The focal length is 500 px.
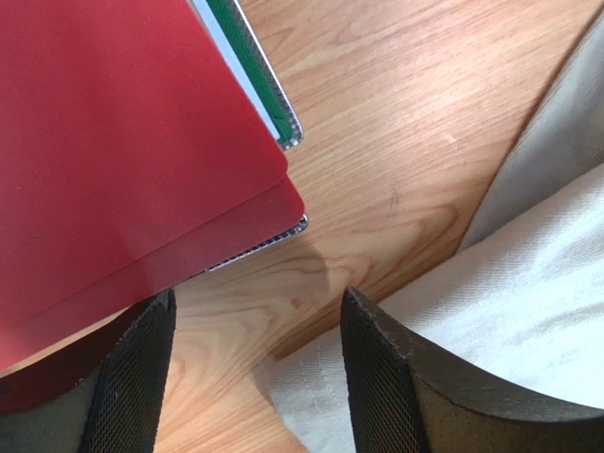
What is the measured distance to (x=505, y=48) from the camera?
13.3 centimetres

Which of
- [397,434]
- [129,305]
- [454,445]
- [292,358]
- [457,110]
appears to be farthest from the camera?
[292,358]

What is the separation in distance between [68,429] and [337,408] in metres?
0.139

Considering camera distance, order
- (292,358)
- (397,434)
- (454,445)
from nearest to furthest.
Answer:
(454,445) → (397,434) → (292,358)

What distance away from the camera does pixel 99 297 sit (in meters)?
0.112

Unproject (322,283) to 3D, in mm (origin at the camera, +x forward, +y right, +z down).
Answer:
(159, 6, 18)

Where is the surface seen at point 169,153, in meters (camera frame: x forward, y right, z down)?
(0.089, -0.024, -0.013)

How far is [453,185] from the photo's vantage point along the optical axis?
150 mm

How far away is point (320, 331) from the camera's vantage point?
16.9 centimetres

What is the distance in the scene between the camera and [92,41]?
73mm

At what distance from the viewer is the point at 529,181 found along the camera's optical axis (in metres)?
0.154

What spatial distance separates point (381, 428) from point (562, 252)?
0.106 m

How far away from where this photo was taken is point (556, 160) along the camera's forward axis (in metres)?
0.152

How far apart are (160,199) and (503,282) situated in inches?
4.91

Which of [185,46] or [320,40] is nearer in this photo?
[185,46]

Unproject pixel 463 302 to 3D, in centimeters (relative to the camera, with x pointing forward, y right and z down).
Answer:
(17.4, 5.4, 2.6)

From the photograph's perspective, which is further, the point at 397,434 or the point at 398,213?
the point at 398,213

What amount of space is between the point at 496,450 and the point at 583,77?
12.2 cm

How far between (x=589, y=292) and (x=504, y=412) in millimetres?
142

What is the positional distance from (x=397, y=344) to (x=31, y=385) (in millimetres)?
66

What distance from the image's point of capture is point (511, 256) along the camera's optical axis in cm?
16.8

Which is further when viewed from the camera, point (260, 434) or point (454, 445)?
point (260, 434)

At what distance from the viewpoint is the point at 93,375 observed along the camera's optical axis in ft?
0.255
